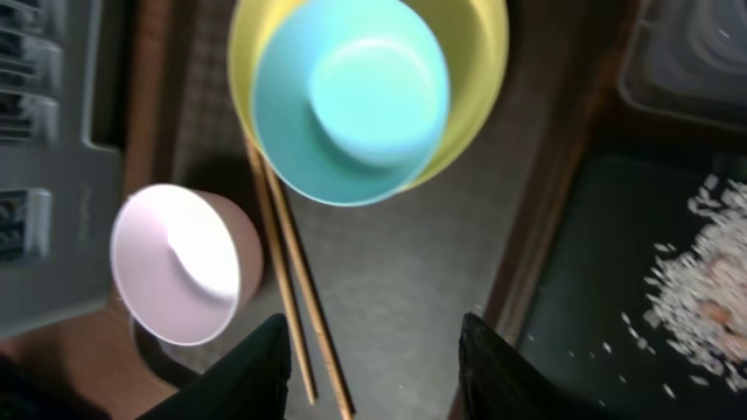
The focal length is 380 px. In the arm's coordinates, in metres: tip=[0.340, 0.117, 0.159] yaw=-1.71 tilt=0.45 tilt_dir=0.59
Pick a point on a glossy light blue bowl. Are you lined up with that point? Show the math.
Glossy light blue bowl: pixel (348, 103)
Going straight down, the gripper lands at: (448, 237)
Error right in the picture ≈ -0.069 m
Error up in the picture ≈ 0.090 m
Picture right, in the arm's axes = (cos(yaw), sin(yaw)) = (cos(-1.71), sin(-1.71)) = (-0.139, -0.990)
Picture up, in the arm's axes = (-sin(yaw), cos(yaw)) = (0.990, -0.139)
Move = error right * picture right + error up * picture up = -0.069 * (-0.139, -0.990) + 0.090 * (0.990, -0.139) = (0.099, 0.056) m
Goal = tip + move = (0.340, 0.117) + (0.099, 0.056) = (0.439, 0.173) m
Distance to move = sqrt(0.099^2 + 0.056^2) = 0.114 m
Lined up (within 0.02 m)? 0.114 >= 0.02, so no
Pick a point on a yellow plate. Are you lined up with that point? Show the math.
Yellow plate: pixel (468, 22)
Going straight down, the gripper lands at: (448, 237)
Error right in the picture ≈ 0.011 m
Error up in the picture ≈ 0.134 m
Picture right, in the arm's axes = (cos(yaw), sin(yaw)) = (cos(-1.71), sin(-1.71)) = (-0.139, -0.990)
Picture up, in the arm's axes = (-sin(yaw), cos(yaw)) = (0.990, -0.139)
Move = error right * picture right + error up * picture up = 0.011 * (-0.139, -0.990) + 0.134 * (0.990, -0.139) = (0.131, -0.030) m
Goal = tip + move = (0.340, 0.117) + (0.131, -0.030) = (0.471, 0.087) m
Distance to move = sqrt(0.131^2 + (-0.030)^2) = 0.134 m
Lined up (within 0.02 m)? 0.134 >= 0.02, so no
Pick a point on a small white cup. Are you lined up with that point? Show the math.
Small white cup: pixel (188, 260)
Going straight down, the gripper lands at: (448, 237)
Error right in the picture ≈ -0.220 m
Error up in the picture ≈ -0.035 m
Picture right, in the arm's axes = (cos(yaw), sin(yaw)) = (cos(-1.71), sin(-1.71)) = (-0.139, -0.990)
Picture up, in the arm's axes = (-sin(yaw), cos(yaw)) = (0.990, -0.139)
Move = error right * picture right + error up * picture up = -0.220 * (-0.139, -0.990) + (-0.035) * (0.990, -0.139) = (-0.004, 0.223) m
Goal = tip + move = (0.340, 0.117) + (-0.004, 0.223) = (0.336, 0.340) m
Distance to move = sqrt((-0.004)^2 + 0.223^2) = 0.223 m
Lined up (within 0.02 m)? 0.223 >= 0.02, so no
